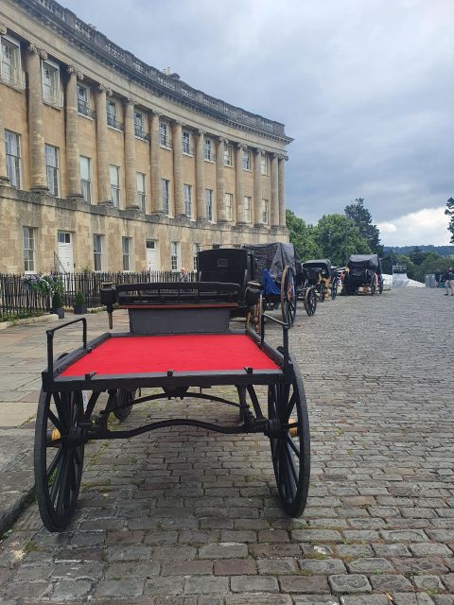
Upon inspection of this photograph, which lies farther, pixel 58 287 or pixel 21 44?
pixel 21 44

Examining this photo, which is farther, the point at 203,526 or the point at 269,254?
the point at 269,254

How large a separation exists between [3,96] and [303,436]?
25.9 metres

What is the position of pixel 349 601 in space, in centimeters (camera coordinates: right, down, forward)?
(64, 157, 276)

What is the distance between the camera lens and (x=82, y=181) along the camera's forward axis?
104ft

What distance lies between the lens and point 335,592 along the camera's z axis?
9.32 ft

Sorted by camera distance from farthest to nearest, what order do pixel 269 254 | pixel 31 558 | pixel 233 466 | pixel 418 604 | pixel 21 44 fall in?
pixel 21 44, pixel 269 254, pixel 233 466, pixel 31 558, pixel 418 604

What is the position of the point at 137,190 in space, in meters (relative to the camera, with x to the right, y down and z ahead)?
(-6.48, -8.13, 38.06)

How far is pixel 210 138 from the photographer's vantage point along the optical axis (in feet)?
157

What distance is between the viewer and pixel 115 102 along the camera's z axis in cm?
3562

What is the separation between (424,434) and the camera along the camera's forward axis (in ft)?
18.3

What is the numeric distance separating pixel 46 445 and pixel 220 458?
78.6 inches

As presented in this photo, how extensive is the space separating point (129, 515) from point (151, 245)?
118 ft

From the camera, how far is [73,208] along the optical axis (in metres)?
28.8

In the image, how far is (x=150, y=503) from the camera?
157 inches

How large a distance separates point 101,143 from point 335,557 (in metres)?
32.8

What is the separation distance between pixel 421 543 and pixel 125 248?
33.8 meters

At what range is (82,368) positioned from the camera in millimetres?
3701

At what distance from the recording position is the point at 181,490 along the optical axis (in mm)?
4223

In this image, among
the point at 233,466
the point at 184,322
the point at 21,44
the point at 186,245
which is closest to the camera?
the point at 233,466

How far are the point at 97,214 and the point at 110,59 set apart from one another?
10079mm

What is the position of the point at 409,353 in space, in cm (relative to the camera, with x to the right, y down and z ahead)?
(388, 108, 1120)
